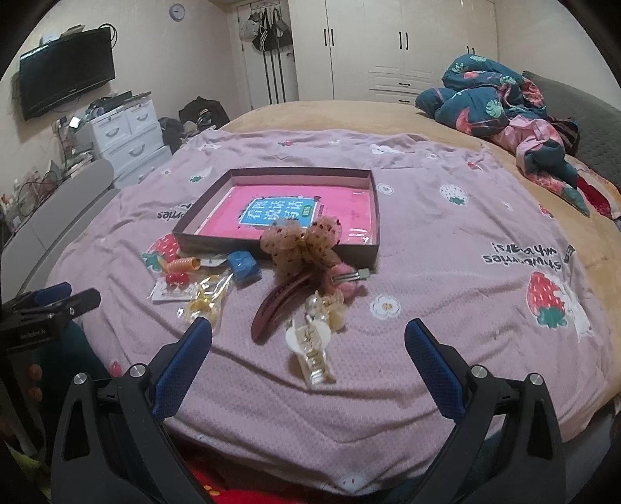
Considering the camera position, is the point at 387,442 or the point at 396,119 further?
the point at 396,119

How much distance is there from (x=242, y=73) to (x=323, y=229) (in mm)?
3585

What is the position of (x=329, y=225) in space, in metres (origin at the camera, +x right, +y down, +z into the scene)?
(0.021, -0.030, 0.238)

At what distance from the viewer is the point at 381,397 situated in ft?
0.59

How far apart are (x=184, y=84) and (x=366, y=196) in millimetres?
2510

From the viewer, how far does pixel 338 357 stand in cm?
21.7

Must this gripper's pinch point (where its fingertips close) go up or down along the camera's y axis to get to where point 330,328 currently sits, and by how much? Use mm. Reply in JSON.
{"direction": "down", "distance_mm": 41}

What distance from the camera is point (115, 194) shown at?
1.00 m

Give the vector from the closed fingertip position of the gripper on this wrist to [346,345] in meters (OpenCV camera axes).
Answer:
(0.037, 0.054, 0.096)

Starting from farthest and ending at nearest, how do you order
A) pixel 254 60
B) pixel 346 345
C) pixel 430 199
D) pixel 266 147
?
pixel 254 60 > pixel 266 147 > pixel 430 199 > pixel 346 345

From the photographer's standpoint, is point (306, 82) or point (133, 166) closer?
point (133, 166)

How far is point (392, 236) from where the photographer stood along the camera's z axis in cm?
34.0

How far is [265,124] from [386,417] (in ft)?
3.73

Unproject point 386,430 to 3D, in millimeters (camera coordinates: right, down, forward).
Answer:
(69, 155, 160)

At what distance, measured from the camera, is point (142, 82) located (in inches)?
48.14

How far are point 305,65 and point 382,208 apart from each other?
2.61m

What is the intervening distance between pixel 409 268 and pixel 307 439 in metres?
0.23

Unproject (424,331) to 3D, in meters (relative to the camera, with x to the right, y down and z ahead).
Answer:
(0.051, 0.034, 0.092)

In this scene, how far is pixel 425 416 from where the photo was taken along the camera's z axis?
6.29 inches

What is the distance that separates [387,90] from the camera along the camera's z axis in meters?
2.07

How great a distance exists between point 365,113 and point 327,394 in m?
1.29

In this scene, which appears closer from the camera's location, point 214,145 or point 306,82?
point 214,145

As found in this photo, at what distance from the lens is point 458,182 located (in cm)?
43.6

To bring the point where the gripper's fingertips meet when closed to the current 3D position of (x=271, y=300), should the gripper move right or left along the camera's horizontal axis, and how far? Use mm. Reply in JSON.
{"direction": "left", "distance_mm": 41}

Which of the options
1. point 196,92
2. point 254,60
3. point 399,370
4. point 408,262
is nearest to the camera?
point 399,370

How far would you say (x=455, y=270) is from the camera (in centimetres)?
27.7

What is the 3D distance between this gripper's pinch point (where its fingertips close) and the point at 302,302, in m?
0.14
